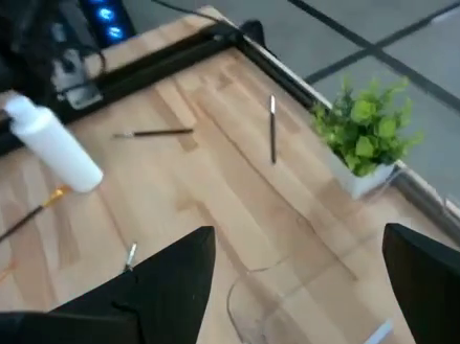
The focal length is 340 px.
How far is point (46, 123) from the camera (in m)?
0.422
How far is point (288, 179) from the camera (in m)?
0.499
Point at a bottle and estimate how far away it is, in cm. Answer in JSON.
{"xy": [38, 127], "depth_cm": 41.6}
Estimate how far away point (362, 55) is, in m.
1.959
